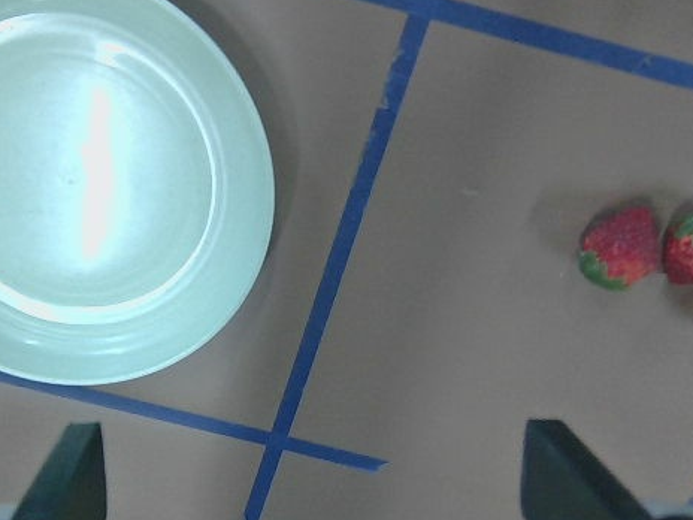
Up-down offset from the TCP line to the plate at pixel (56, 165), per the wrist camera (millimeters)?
51 millimetres up.
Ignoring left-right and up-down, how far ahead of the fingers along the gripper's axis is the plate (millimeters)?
About 183 millimetres.
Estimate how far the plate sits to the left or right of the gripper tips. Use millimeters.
113 millimetres left.
